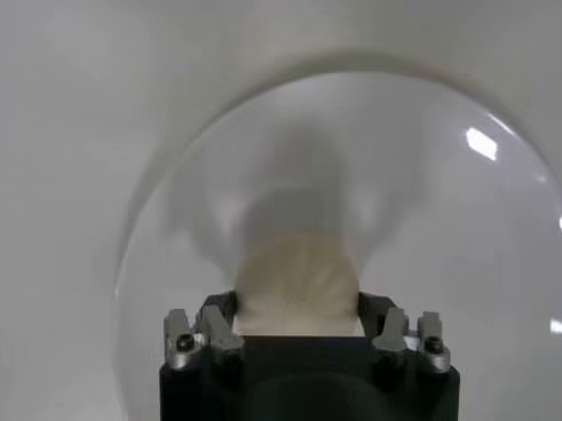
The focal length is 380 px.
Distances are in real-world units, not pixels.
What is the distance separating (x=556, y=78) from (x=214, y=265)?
0.902 feet

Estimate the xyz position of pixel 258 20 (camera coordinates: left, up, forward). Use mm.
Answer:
(15, 124, 245)

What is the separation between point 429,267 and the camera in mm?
260

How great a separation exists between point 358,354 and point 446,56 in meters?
0.212

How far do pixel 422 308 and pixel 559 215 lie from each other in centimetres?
11.6

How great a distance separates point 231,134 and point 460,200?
0.531 feet

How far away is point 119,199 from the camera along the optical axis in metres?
0.239

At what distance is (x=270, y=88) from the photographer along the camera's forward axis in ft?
0.809

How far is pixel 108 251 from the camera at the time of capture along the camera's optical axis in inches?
9.40

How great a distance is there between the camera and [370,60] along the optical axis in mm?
252

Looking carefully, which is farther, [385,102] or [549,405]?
[549,405]

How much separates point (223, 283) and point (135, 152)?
101 millimetres

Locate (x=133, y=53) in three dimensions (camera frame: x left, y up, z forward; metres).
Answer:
(0.094, 0.100, 0.237)

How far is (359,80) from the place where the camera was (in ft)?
0.733

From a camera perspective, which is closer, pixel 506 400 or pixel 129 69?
pixel 129 69

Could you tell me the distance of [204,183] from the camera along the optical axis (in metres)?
0.230

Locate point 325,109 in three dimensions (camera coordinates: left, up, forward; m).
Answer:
(-0.027, 0.062, 0.229)

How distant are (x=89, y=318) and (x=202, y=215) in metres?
0.099

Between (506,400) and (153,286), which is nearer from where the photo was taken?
(153,286)

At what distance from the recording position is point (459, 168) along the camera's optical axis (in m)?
0.254

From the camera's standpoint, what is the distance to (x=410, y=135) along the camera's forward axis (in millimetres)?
242
